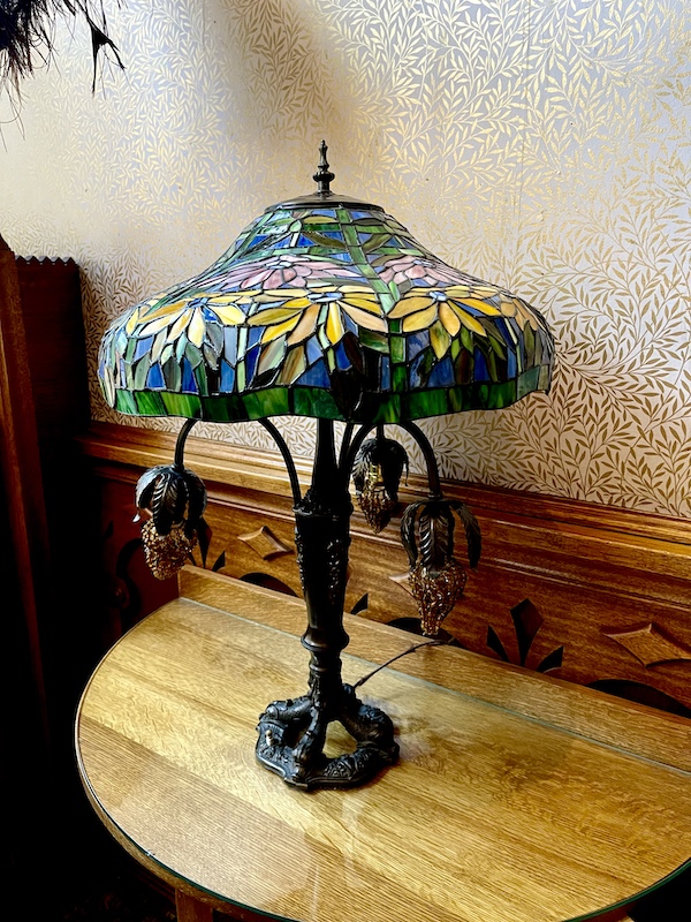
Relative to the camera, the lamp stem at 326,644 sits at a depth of 1.103 metres.
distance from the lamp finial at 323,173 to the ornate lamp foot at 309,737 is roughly 0.630 metres
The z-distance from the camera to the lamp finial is 1.016 metres.
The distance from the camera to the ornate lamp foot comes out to 1.109 metres.
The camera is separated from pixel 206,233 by 1.558 metres.
